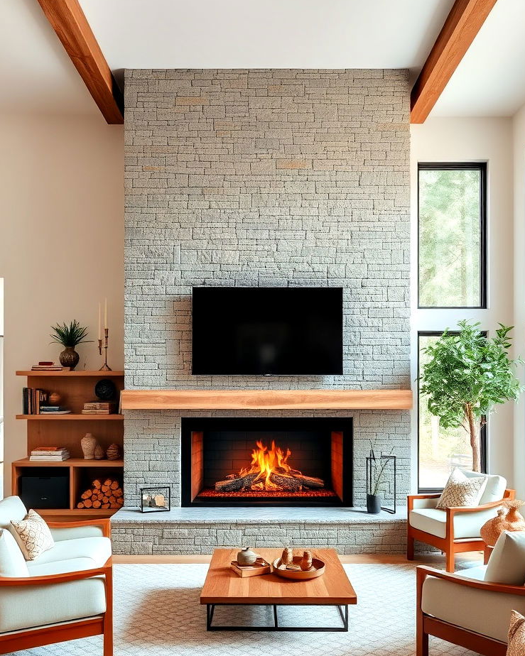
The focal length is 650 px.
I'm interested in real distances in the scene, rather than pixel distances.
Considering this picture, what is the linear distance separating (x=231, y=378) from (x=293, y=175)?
1826 mm

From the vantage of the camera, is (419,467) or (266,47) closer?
(266,47)

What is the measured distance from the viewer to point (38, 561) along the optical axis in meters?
3.70

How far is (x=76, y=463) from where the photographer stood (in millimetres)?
5764

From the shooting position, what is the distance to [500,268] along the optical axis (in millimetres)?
6199

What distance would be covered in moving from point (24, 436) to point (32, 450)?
0.23 m

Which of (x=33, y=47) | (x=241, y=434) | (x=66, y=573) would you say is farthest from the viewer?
(x=241, y=434)

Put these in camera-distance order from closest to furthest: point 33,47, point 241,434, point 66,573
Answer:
point 66,573, point 33,47, point 241,434

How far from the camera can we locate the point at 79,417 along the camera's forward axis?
585cm

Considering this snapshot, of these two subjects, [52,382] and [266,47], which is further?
[52,382]

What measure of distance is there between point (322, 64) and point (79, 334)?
330cm

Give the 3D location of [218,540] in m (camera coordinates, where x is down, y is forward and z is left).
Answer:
(1.71, 5.21, 0.35)

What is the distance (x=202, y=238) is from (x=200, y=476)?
84.4 inches

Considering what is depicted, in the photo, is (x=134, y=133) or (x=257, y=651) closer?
(x=257, y=651)

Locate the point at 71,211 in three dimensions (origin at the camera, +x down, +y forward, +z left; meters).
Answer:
(-1.12, 6.27, 1.85)

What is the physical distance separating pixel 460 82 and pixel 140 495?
14.6 feet

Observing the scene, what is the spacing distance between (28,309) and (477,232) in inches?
174

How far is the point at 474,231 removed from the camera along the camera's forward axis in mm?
6325

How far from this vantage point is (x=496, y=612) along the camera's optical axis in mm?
3018

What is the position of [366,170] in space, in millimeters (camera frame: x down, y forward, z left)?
(-1359, 5593, -902)

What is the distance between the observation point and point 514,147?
616cm

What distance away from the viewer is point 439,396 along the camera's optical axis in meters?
5.49

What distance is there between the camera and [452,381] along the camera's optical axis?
17.7 feet
